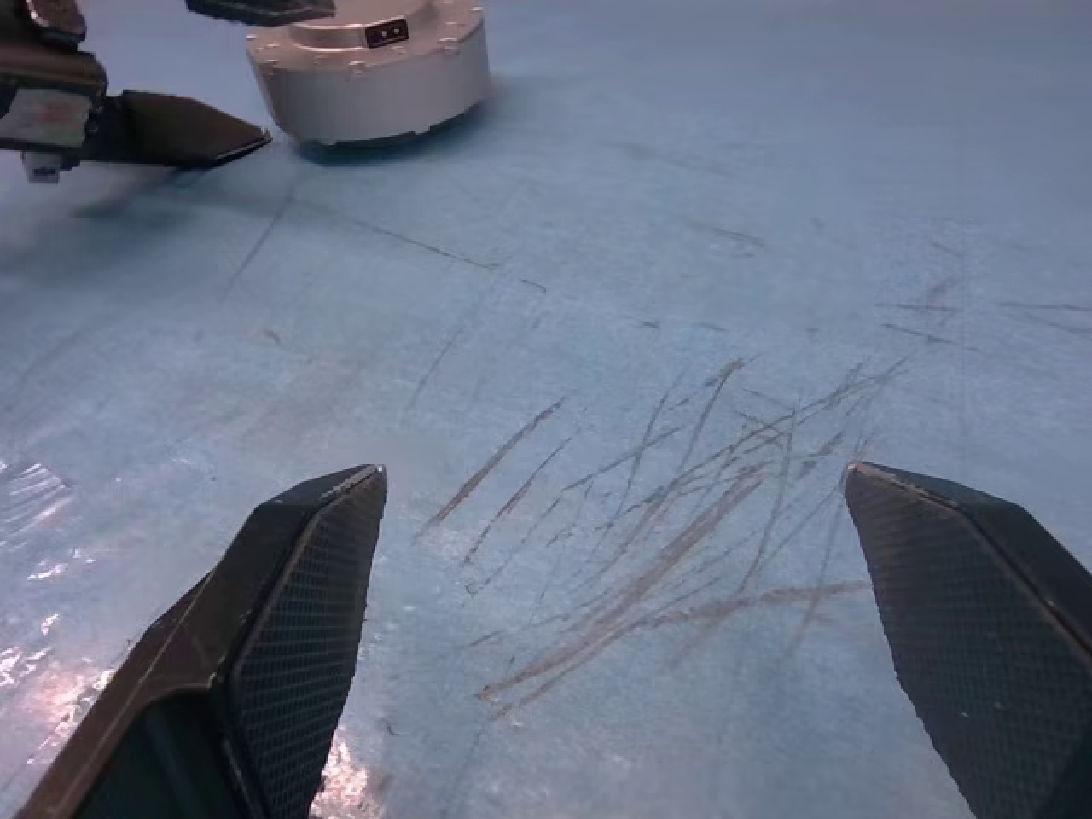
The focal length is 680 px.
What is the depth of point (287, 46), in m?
0.26
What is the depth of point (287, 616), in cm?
6.9
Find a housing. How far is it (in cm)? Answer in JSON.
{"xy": [367, 70], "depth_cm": 24.6}
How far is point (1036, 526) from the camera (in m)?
0.07
